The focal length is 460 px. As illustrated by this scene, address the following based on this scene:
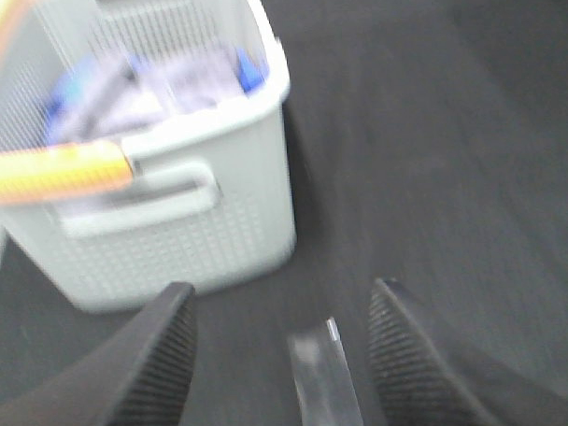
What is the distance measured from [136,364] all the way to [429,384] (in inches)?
1.98

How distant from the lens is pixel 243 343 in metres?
0.433

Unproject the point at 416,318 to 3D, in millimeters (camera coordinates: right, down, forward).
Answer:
(27, 22, 97)

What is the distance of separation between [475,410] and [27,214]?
298 millimetres

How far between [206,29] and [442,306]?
43.5 cm

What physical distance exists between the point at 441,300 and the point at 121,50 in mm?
486

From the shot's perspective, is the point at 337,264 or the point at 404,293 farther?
the point at 337,264

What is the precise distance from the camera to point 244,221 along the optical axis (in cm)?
35.4

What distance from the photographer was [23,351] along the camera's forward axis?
456 mm

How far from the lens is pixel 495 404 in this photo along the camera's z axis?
6.8cm

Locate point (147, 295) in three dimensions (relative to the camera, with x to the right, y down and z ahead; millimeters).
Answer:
(-116, 70, 394)

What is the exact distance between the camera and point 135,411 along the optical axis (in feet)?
0.249

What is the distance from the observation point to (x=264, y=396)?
15.67 inches

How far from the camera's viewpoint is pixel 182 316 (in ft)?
0.345

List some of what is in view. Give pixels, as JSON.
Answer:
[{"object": "blue cloth", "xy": [251, 72]}]

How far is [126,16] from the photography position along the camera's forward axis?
22.15 inches

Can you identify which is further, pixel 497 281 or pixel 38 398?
pixel 497 281

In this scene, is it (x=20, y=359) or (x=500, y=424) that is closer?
(x=500, y=424)
